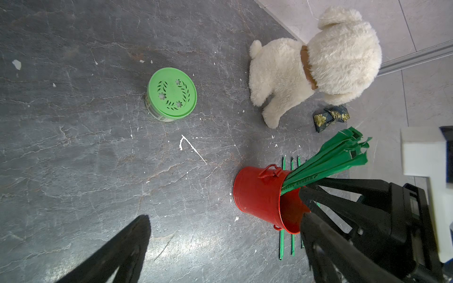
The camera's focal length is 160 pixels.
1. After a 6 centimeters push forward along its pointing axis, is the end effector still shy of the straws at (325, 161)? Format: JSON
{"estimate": true}
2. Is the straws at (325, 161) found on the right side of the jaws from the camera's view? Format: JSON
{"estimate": true}
